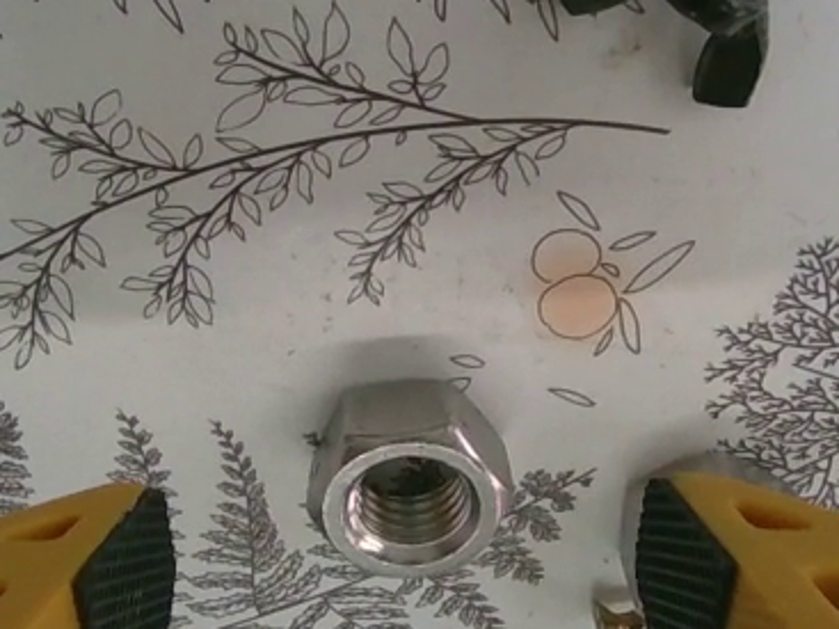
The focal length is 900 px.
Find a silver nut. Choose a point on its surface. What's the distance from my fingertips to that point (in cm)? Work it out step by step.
Where the fingertips would meet: pixel (406, 521), depth ≈ 9.3 cm
Silver nut: pixel (410, 488), depth ≈ 12.8 cm
Forward = object depth - fingertip depth = 12.8 - 9.3 = 3.5 cm
Right of the fingertips ≈ 0.1 cm
Down from the fingertips ≈ 0.8 cm
Distance = sqrt(forward^2 + right^2 + down^2) = sqrt(3.5^2 + 0.1^2 + 0.8^2) = 3.6 cm
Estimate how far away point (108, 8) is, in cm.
10.1
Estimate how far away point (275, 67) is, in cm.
10.4
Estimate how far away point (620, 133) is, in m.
0.108
